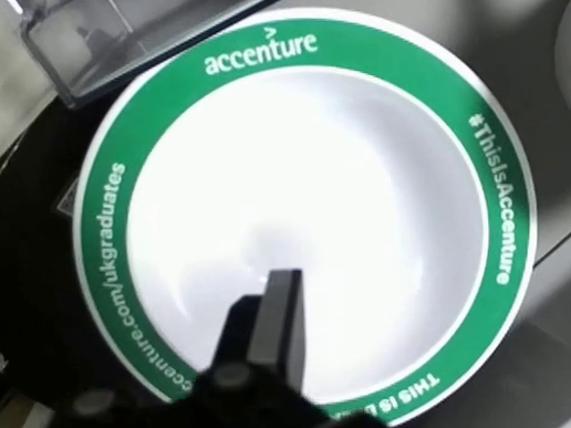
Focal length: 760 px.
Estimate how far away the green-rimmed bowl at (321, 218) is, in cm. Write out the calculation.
True size ≈ 16.3 cm
Opposite edges: (77, 185), (535, 236)
Size in pixels = √((535 − 77)² + (236 − 185)²) = 461 px
Depth = focal length × true size / size in pixels = 760 × 16.3 / 461 = 26.9 cm
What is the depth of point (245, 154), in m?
0.269
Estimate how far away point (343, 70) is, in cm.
25.6
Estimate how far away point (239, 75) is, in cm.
25.2
